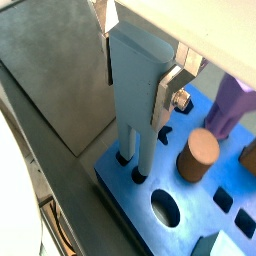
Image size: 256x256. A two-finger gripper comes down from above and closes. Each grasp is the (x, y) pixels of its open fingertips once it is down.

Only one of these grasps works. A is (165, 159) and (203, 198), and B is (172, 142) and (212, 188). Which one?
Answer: B

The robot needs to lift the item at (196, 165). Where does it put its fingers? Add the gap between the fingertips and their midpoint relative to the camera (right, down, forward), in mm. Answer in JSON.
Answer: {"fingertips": [[177, 141], [214, 178]], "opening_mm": 62, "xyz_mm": [104, 33, 229]}

